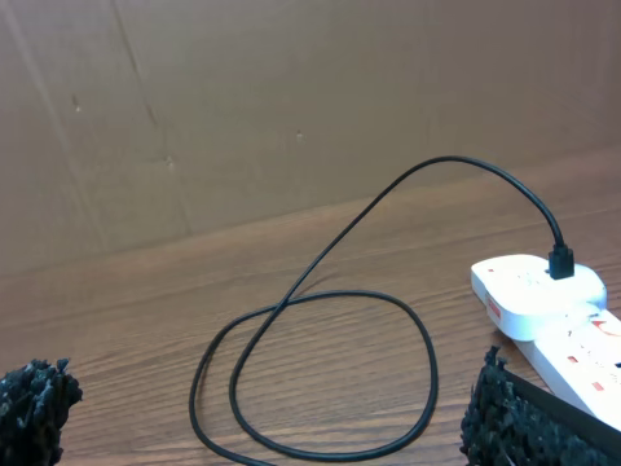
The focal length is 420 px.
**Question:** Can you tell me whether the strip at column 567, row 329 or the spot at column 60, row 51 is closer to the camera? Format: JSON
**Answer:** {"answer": "strip at column 567, row 329"}

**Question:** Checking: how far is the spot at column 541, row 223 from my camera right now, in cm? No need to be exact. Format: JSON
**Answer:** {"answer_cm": 48}

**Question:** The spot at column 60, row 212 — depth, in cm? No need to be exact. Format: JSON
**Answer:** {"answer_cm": 62}

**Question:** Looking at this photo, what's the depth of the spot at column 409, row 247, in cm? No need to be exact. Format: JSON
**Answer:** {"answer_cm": 49}

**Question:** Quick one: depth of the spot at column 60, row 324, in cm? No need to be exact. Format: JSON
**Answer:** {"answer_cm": 48}

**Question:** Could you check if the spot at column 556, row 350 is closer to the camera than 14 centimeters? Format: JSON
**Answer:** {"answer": false}

